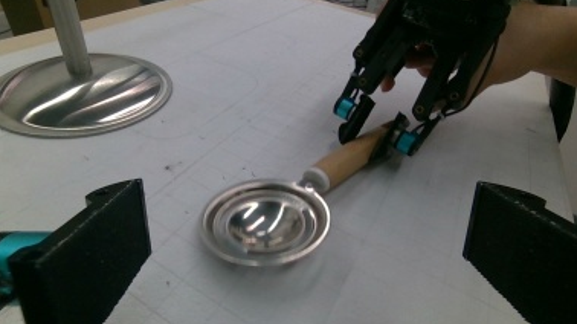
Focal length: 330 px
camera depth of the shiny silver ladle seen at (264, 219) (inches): 8
